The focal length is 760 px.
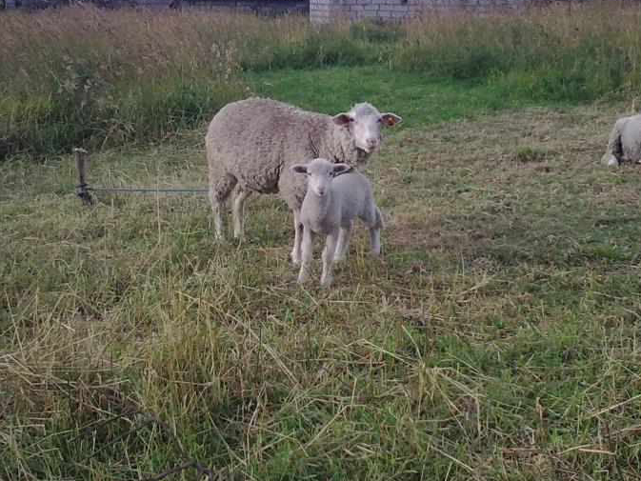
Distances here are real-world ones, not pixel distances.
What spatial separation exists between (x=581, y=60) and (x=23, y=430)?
983cm

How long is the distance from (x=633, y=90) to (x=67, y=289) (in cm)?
837

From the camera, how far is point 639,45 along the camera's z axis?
10.7m

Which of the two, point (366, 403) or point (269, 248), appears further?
point (269, 248)

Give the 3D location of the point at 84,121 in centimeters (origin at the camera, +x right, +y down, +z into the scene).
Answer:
(-270, -136, 867)

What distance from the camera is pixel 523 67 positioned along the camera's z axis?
11.2 meters

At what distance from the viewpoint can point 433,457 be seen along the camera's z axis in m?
2.72

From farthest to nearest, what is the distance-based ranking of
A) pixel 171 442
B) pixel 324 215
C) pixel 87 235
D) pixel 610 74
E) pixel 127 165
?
1. pixel 610 74
2. pixel 127 165
3. pixel 87 235
4. pixel 324 215
5. pixel 171 442

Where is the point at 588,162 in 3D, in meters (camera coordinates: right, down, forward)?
(2.51, -0.73, 7.02)

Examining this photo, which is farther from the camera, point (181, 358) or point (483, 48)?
point (483, 48)

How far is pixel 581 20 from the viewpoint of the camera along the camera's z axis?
11.8 m

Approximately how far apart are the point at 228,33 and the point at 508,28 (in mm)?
4821

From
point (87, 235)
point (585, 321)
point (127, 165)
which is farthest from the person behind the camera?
point (127, 165)

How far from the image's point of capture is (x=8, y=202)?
6.38m

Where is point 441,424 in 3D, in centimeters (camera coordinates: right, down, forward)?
(47, 72, 295)

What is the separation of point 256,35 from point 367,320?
11.0 m

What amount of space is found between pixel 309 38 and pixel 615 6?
17.6 feet

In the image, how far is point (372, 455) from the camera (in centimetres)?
275

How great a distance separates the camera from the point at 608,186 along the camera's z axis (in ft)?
20.2

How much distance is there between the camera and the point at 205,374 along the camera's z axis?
3098 millimetres

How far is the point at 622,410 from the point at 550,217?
263 cm

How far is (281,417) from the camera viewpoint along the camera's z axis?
301 cm

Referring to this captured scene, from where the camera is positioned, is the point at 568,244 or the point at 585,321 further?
the point at 568,244
